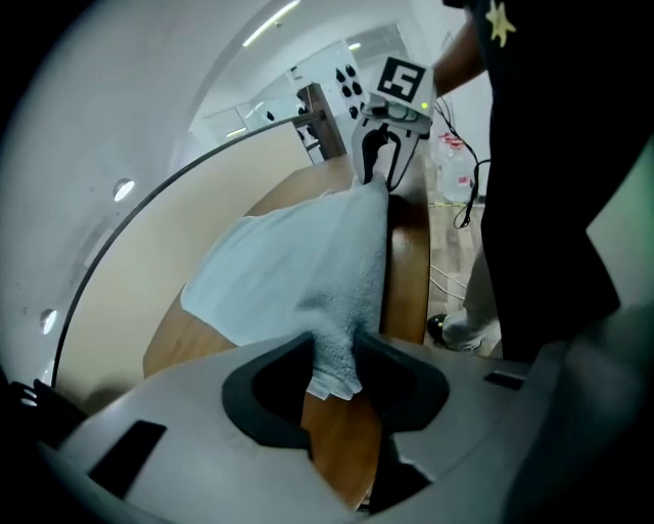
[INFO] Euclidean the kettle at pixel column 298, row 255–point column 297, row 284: Kettle not found.
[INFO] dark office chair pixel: No dark office chair visible.
